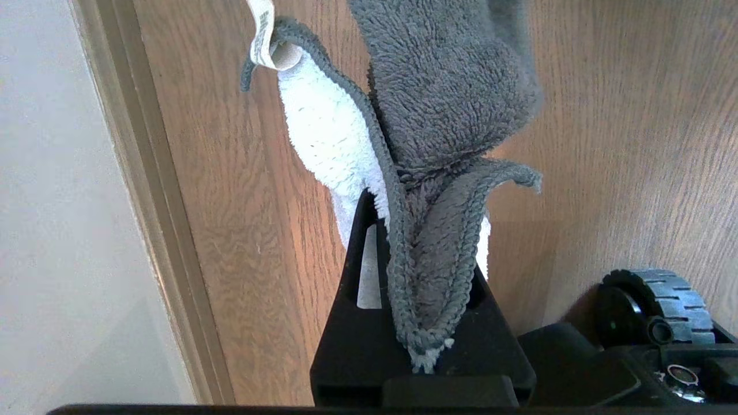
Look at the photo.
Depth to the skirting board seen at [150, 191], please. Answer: About 43.6 cm.
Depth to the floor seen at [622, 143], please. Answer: About 44.3 cm.
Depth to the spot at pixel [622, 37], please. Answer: About 40.0 cm.
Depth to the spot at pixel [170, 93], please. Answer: About 43.1 cm.
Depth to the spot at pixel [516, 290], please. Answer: About 52.2 cm.
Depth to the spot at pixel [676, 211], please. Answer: About 47.4 cm.
